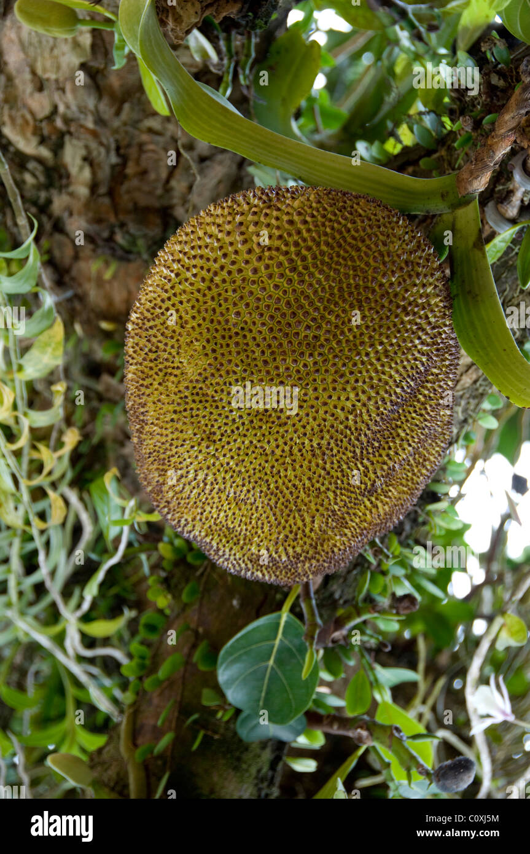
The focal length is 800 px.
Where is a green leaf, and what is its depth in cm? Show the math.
Pixel: (268, 669)
Endpoints: (262, 617), (274, 722)
Size in the image = sqrt((274 - 262)^2 + (722 - 617)^2) = 106 px
True size ≈ 10.6 cm
Distance from the camera = focal length * true size / size in the image = 800 * 10.6 / 106 = 80.0 cm
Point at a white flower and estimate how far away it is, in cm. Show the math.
Pixel: (492, 705)
Endpoints: (481, 732), (499, 676)
Size in the image = sqrt((499 - 481)^2 + (732 - 676)^2) = 59 px
True size ≈ 6.5 cm
Distance from the camera = focal length * true size / size in the image = 800 * 6.5 / 59 = 88.1 cm
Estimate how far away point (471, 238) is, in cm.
68.0
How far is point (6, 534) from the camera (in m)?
1.00
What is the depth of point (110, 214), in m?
0.98
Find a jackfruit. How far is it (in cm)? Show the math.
Pixel: (289, 378)
Endpoints: (258, 579), (320, 190)
Size in the image = sqrt((320 - 258)^2 + (579 - 190)^2) = 394 px
True size ≈ 31.4 cm
Distance from the camera = focal length * true size / size in the image = 800 * 31.4 / 394 = 63.8 cm
